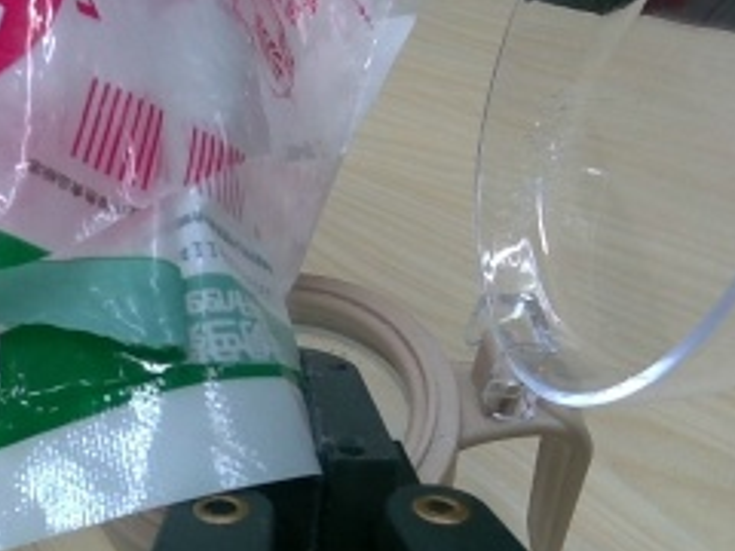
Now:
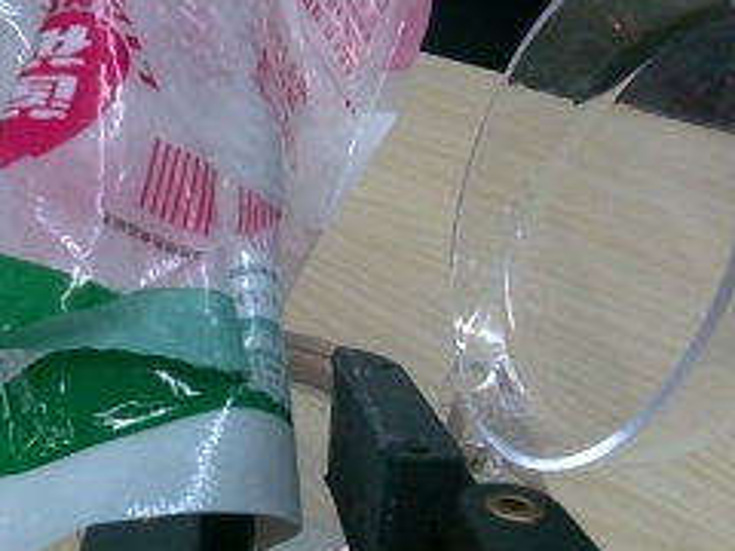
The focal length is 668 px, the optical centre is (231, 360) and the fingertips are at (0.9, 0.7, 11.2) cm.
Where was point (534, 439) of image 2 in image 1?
[569, 373]
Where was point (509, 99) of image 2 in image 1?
[528, 18]
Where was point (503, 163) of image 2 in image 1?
[527, 88]
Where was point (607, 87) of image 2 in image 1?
out of view
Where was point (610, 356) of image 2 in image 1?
[653, 285]
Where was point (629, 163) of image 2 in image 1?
[670, 82]
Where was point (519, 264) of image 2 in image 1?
[551, 193]
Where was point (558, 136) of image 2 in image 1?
[587, 56]
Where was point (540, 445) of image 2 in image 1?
[576, 379]
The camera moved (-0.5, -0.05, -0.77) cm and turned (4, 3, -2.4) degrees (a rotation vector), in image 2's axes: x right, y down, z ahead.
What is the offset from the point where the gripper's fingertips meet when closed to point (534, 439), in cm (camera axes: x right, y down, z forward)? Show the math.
In image 1: (569, 373)
Lens distortion: small
Corrected for the turn = (569, 373) rotated by (-4, -3, 2.4) degrees = (526, 432)
Disparity in x = 526 − 534 = -8 px, too small to triangulate
Depth by eye ≈ 12.3 cm
Right of the camera = (x − centre x) × depth / focal length = (534 − 231) × 12.3 / 668 = 5.6 cm
Down from the camera = (y − centre y) × depth / focal length = (439 − 360) × 12.3 / 668 = 1.5 cm
Offset = (right, down, depth) − fingertips = (5.6, 1.5, 12.3) − (0.9, 0.7, 11.2) = (4.7, 0.8, 1.1) cm
Would the fingertips close on that exact spot? maybe
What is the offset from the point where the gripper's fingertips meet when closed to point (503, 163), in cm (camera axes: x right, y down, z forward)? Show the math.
In image 1: (527, 88)
Lens distortion: small, but the point shifts too little to triangulate reliably
Depth by eye ≈ 13.8 cm
Right of the camera = (x − centre x) × depth / focal length = (503 − 231) × 13.8 / 668 = 5.6 cm
Down from the camera = (y − centre y) × depth / focal length = (163 − 360) × 13.8 / 668 = -4.1 cm
Offset = (right, down, depth) − fingertips = (5.6, -4.1, 13.8) − (0.9, 0.7, 11.2) = (4.7, -4.8, 2.6) cm
Would the fingertips close on that exact spot? no
